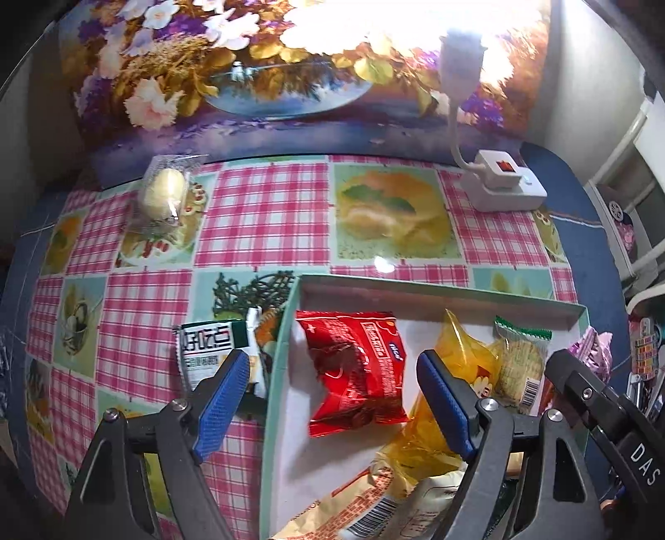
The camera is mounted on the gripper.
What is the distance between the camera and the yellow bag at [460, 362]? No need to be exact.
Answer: 5 in
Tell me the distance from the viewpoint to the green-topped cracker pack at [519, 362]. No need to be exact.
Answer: 6 in
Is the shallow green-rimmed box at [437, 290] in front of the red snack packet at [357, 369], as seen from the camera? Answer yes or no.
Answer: no
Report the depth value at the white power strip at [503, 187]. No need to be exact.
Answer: 8 in
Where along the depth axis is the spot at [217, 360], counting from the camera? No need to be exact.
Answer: 6 in
